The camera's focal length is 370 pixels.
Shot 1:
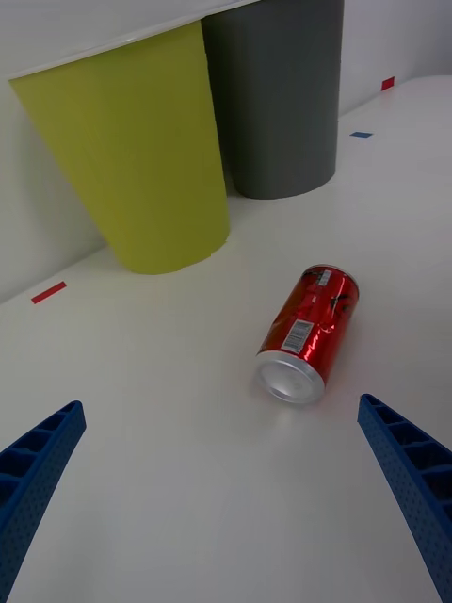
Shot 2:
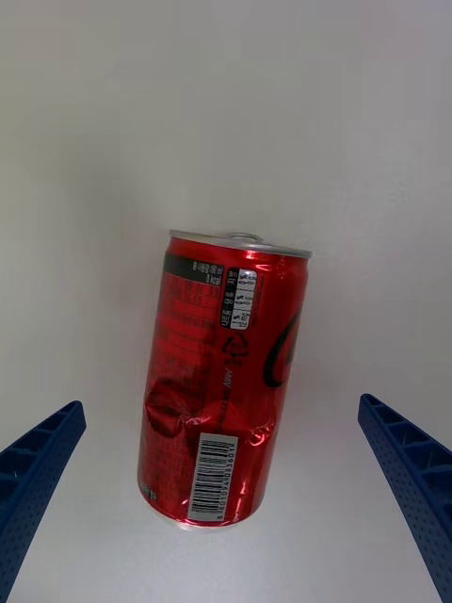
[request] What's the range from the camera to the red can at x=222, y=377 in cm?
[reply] 12.0 cm
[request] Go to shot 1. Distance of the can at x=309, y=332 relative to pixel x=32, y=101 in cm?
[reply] 31.2 cm
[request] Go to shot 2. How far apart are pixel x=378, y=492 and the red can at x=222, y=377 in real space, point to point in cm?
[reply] 10.8 cm
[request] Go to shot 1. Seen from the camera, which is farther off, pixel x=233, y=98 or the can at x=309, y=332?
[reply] pixel x=233, y=98
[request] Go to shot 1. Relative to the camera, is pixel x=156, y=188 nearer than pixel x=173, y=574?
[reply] no
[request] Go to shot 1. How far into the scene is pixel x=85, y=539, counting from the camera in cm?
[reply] 23.2 cm
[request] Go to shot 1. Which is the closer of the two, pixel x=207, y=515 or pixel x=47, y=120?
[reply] pixel x=207, y=515
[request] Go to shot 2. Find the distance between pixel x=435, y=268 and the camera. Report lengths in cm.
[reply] 15.6 cm
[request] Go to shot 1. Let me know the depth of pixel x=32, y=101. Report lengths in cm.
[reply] 32.6 cm
